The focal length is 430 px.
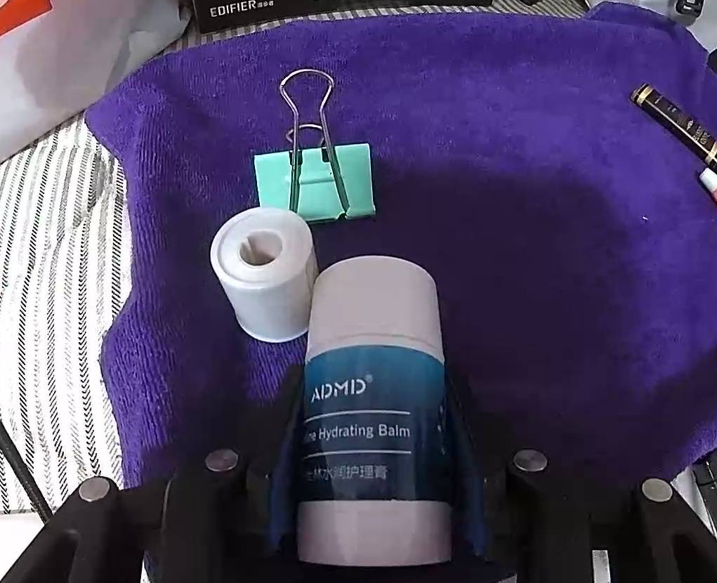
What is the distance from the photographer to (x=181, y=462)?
88 millimetres

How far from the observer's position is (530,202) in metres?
0.163

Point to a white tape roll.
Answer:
(263, 277)

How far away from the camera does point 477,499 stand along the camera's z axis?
0.072 meters

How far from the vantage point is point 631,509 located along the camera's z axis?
0.205ft

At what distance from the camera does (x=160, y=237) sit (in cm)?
11.7

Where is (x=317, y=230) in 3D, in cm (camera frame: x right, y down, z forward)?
(-1.5, -2.2, 15.2)

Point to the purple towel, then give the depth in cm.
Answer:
(523, 239), 15.4 cm

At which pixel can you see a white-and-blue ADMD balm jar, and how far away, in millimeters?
[372,414], 89 millimeters

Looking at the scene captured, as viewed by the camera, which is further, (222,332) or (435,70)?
(435,70)

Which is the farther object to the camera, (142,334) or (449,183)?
(449,183)

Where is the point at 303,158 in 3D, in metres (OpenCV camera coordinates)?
(-0.019, -0.046, 0.143)

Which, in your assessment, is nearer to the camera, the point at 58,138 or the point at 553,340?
the point at 553,340

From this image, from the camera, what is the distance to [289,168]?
0.467ft

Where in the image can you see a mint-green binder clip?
(316, 179)

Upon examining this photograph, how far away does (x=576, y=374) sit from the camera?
130 mm

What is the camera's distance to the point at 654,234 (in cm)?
15.9

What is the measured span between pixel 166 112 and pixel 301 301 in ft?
0.303

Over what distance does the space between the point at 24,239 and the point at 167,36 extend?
5.66 inches

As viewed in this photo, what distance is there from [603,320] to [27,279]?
0.768ft

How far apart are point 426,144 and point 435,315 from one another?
0.095 meters
